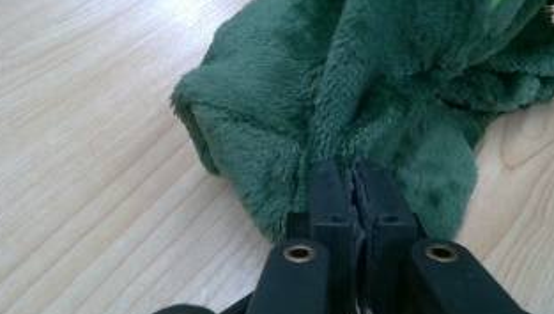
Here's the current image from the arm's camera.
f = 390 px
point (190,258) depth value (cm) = 14.4
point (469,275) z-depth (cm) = 6.2
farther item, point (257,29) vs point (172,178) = point (172,178)
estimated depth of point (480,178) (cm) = 15.2
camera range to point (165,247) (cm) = 14.7
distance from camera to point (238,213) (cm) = 15.2
